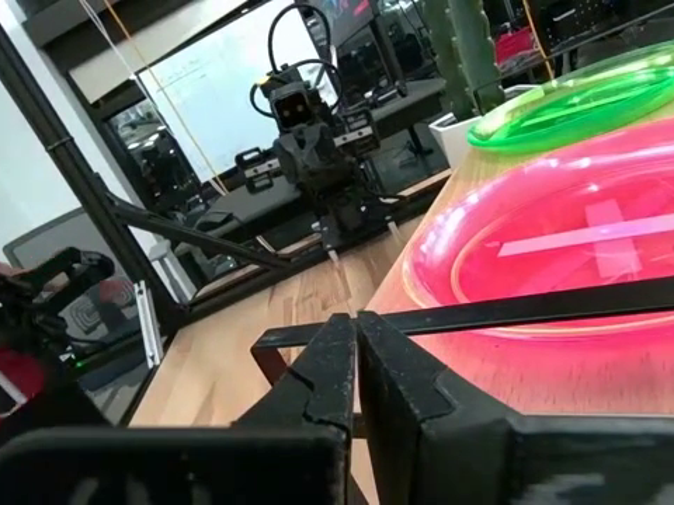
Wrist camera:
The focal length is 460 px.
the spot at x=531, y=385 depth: 14.7 centimetres.
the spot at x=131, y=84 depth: 345.9 centimetres.
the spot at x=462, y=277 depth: 20.0 centimetres.
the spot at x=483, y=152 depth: 37.1 centimetres.
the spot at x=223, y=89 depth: 317.4 centimetres.
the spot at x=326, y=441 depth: 3.5 centimetres.
